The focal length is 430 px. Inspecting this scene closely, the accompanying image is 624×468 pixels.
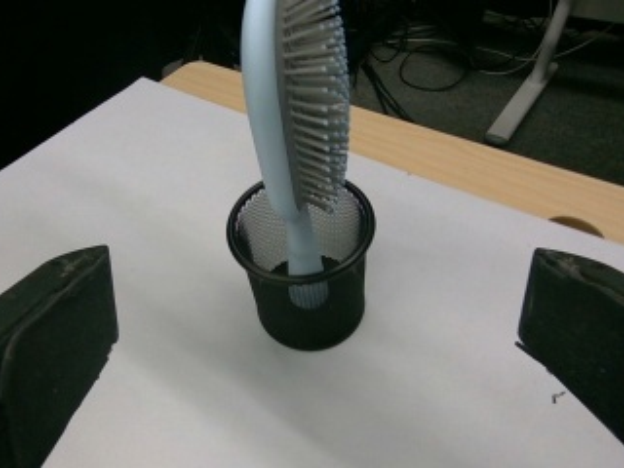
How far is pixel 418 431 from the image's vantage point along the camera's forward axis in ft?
0.888

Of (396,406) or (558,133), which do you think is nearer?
(396,406)

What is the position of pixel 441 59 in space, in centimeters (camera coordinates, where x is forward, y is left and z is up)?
(174.5, -51.8, 70.3)

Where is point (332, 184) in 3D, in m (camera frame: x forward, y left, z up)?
(0.200, -0.009, 0.023)

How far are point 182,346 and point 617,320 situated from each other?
292 millimetres

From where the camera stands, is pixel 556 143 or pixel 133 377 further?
pixel 556 143

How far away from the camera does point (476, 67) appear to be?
1.695 meters

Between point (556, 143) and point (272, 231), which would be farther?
point (556, 143)

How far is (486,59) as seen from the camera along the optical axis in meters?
1.721

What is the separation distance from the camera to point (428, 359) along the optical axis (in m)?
0.300

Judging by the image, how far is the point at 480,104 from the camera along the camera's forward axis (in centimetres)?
154.8

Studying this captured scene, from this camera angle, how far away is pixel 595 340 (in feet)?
0.252

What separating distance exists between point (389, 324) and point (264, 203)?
129 millimetres

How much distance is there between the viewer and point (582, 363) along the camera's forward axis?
0.262 feet

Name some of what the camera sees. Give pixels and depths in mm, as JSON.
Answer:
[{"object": "cup", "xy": [305, 283], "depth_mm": 231}]

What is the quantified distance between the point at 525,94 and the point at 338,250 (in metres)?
1.472

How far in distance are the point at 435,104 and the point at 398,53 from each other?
0.380 meters

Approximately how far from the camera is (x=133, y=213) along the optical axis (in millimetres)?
407
